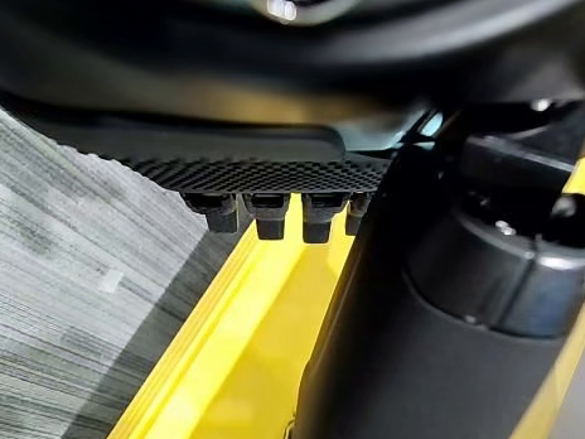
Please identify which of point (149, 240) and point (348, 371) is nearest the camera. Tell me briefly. Between point (149, 240) and point (348, 371), the lens is nearest to point (348, 371).
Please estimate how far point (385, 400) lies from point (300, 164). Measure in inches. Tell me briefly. From point (385, 400) to point (300, 164) it is 1.9 inches.
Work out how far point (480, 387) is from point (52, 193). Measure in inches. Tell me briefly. The 3D distance between point (480, 387) and point (52, 193) comes to 26.0 inches.
